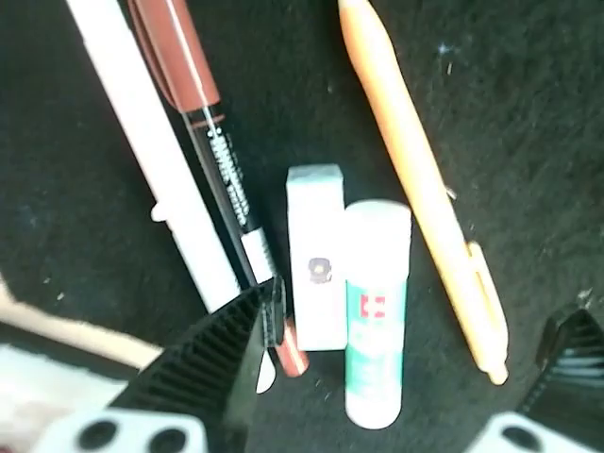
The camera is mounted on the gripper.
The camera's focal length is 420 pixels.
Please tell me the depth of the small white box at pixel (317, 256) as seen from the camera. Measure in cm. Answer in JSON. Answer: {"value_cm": 13.0}
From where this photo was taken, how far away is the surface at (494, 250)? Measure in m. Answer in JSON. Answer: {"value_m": 0.151}
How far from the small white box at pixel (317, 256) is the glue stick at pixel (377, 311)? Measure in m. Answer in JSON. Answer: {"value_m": 0.026}
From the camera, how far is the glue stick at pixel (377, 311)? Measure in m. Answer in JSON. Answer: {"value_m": 0.134}
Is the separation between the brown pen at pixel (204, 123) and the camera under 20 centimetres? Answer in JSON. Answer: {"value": true}
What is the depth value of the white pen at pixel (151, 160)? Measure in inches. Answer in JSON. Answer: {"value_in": 5.0}
